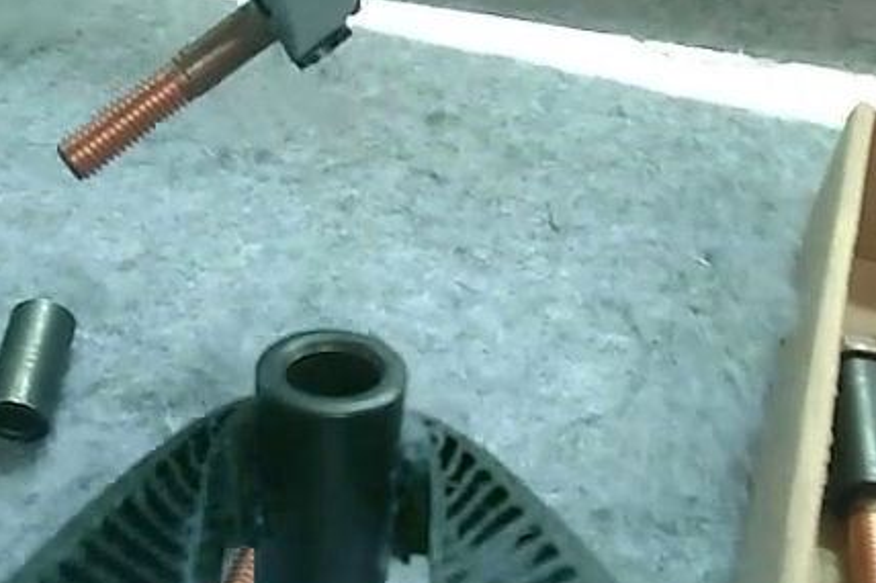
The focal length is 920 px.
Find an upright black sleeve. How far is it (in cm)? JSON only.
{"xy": [326, 471], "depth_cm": 11.2}
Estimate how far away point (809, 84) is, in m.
0.327
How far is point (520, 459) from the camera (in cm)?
22.7
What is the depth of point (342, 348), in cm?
12.0
